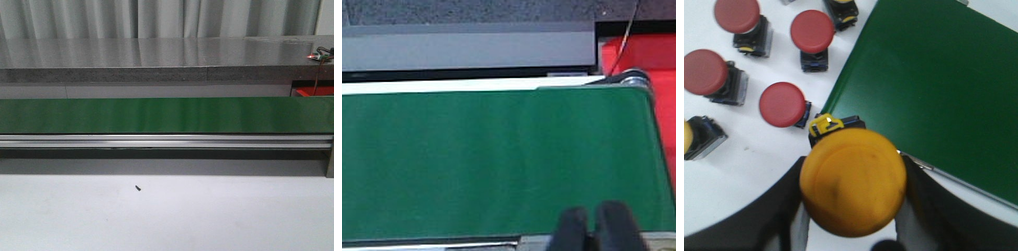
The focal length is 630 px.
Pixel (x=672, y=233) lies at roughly 285 mm from the camera.
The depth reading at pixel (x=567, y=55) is 596 mm.
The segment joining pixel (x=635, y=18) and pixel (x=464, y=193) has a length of 293 mm.
